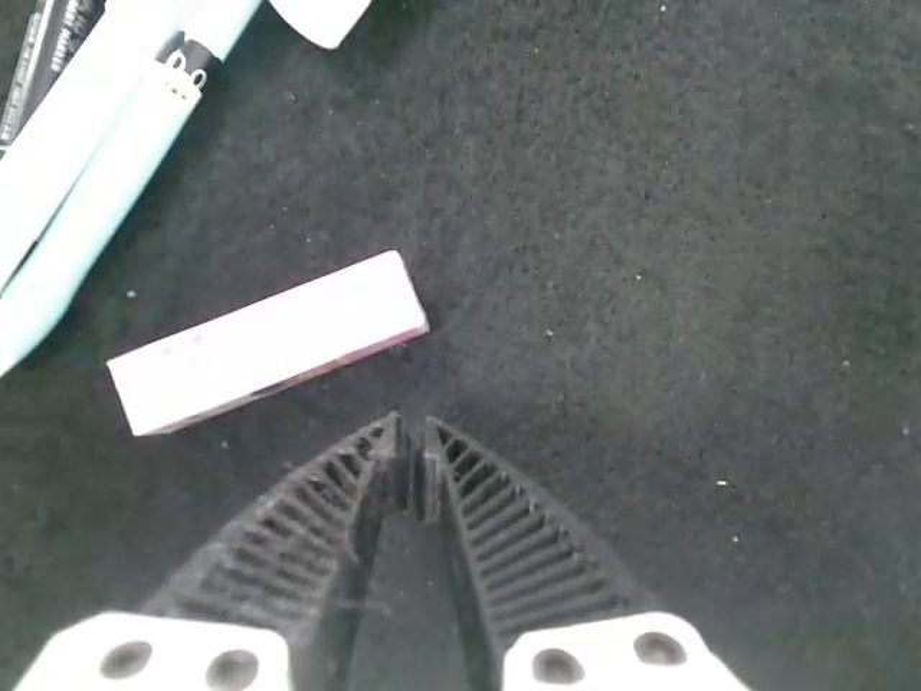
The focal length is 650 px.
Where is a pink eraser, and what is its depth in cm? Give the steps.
Position in the image: (266, 343)
Endpoints: (121, 403), (413, 290)
Apparent size = √((413 - 121)² + (403 - 290)²) = 313 px
Actual size ≈ 7.5 cm
Distance = focal length × actual size / apparent size = 650 × 7.5 / 313 = 15.6 cm
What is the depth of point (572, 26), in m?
0.17
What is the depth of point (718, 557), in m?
0.17
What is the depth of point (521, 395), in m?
0.17
